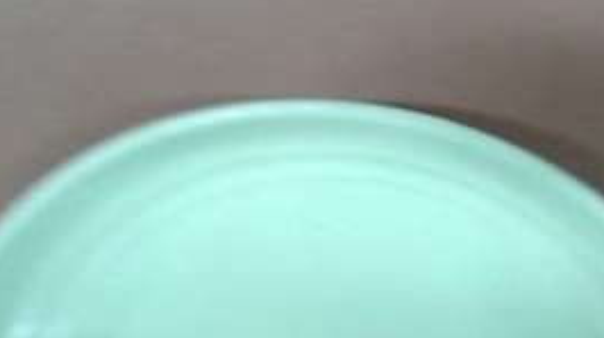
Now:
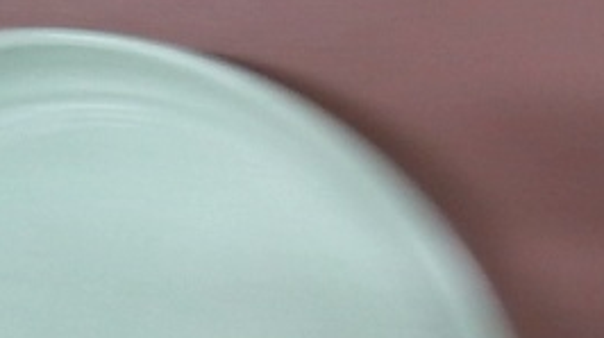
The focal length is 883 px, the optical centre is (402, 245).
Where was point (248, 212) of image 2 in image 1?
[478, 267]
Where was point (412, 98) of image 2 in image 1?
out of view
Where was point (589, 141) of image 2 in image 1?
out of view
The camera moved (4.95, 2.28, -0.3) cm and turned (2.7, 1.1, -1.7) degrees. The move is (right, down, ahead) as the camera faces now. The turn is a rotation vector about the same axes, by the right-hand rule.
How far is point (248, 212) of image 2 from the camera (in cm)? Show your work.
Same point in image 1: (478, 267)
Lens distortion: small
Without the rotation = (478, 267) rotated by (-2.7, -1.1, 1.7) degrees = (460, 311)
Disparity in x = 460 − 248 = 212 px
Pixels from centre = 460 − 402 = 58 px
Depth = (focal length × move right − pixels from centre × move ahead) ÷ disparity = (883 × 4.95 − 58 × (-0.3)) ÷ 212 = (4370.85 − (-17.4)) ÷ 212 = 4388.25 ÷ 212 = 20.7 cm
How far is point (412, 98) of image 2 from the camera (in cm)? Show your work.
Same point in image 1: out of view, so can't triangulate
Estimated depth ≈ 20.2 cm
